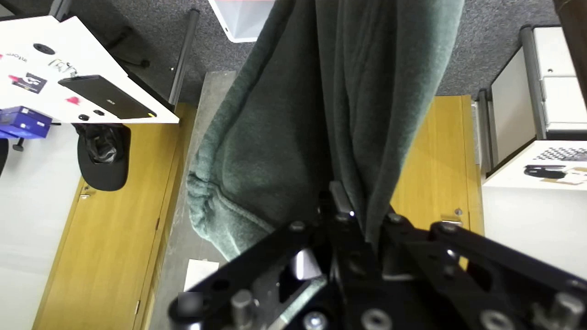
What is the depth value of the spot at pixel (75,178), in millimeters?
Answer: Close to 3118 mm.
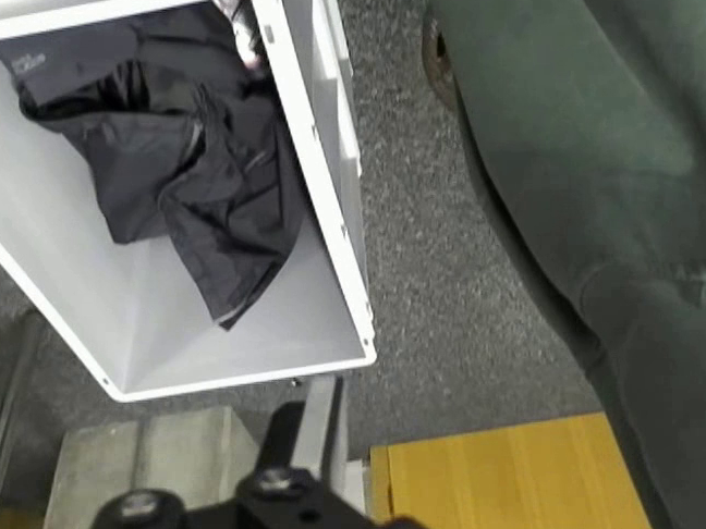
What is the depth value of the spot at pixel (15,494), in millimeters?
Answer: Close to 2884 mm.
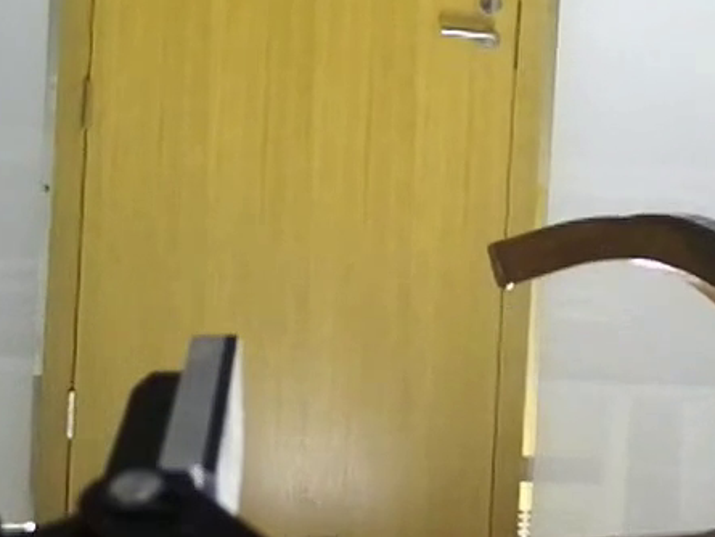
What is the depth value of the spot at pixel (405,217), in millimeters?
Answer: Close to 2403 mm.
